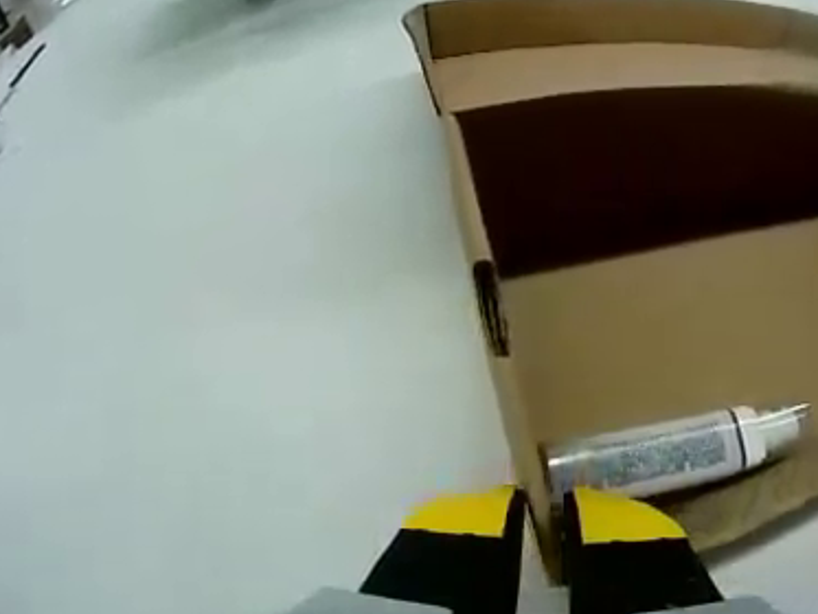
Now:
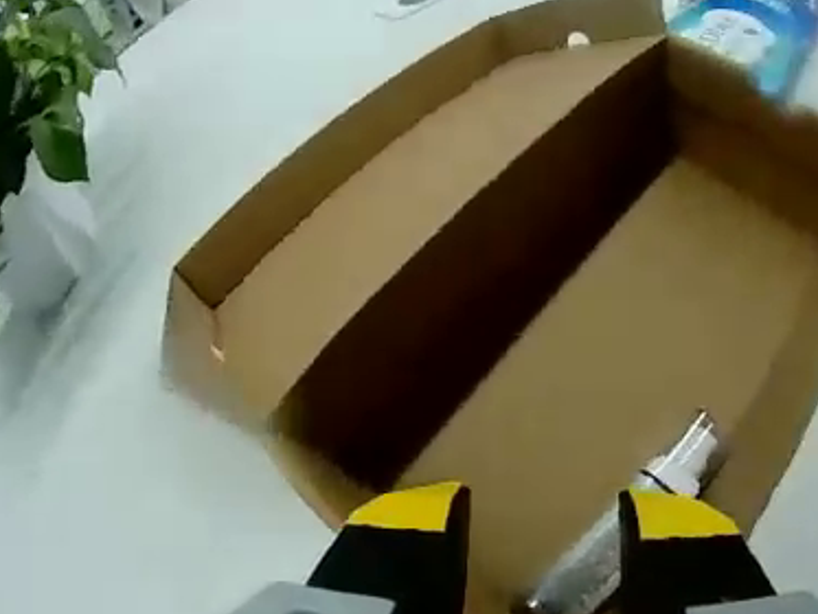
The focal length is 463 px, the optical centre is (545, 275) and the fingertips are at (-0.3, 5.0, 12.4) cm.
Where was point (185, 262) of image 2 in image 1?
[435, 6]
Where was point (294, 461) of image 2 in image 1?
[452, 171]
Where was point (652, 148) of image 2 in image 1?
out of view
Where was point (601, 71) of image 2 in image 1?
out of view
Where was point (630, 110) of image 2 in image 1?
out of view
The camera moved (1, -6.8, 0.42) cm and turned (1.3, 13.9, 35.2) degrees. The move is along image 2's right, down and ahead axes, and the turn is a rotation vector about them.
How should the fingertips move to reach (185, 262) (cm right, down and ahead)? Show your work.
Same point in image 1: (435, 6)
Lens distortion: too large to triangulate
Depth by eye ≈ 21.6 cm
Right of the camera ≈ -21.7 cm
Down from the camera ≈ -0.8 cm
Offset = (right, down, depth) − fingertips = (-21.7, -0.8, 21.6) − (-0.3, 5.0, 12.4) = (-21.4, -5.8, 9.2) cm
Is that point where the fingertips would close? no
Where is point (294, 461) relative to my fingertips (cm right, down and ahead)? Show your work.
Same point in image 1: (452, 171)
Lens distortion: too large to triangulate
Depth by eye ≈ 13.7 cm
Right of the camera ≈ -8.9 cm
Down from the camera ≈ 6.6 cm
Offset = (right, down, depth) − fingertips = (-8.9, 6.6, 13.7) − (-0.3, 5.0, 12.4) = (-8.6, 1.6, 1.3) cm
Is that point where the fingertips would close? no
